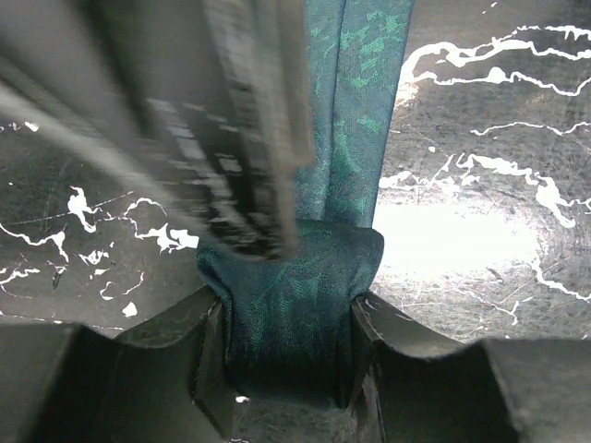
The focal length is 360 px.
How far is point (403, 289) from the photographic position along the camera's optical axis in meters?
0.15

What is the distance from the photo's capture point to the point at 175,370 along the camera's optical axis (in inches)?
2.44

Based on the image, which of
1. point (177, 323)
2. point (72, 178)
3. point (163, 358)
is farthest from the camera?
point (72, 178)

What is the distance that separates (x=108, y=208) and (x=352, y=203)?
11.2 centimetres

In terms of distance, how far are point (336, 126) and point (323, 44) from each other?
0.04m

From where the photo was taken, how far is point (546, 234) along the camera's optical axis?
0.490 ft

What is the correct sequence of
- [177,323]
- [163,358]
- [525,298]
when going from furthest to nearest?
[525,298], [177,323], [163,358]

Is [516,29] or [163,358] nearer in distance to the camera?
[163,358]

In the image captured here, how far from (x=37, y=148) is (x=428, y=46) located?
191 mm

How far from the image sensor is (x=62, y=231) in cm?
16.8

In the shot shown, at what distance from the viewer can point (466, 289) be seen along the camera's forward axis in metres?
0.15

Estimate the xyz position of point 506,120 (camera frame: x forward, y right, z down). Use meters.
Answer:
(0.155, 0.091, -0.045)

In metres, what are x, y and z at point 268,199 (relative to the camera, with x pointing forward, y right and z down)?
(0.068, -0.005, -0.005)

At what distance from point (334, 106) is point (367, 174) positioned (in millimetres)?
33

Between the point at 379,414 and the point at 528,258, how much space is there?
0.12m

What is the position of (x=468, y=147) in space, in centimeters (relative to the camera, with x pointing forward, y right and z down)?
(15.5, 7.4, -3.4)

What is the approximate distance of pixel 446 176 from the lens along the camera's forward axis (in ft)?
0.51

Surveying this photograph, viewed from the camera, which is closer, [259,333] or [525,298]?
[259,333]

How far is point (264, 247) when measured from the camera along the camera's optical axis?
7.7cm

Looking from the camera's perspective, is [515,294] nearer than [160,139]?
No

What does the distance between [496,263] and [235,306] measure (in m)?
0.11

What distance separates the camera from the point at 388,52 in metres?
0.15

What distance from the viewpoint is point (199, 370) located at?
0.247 feet
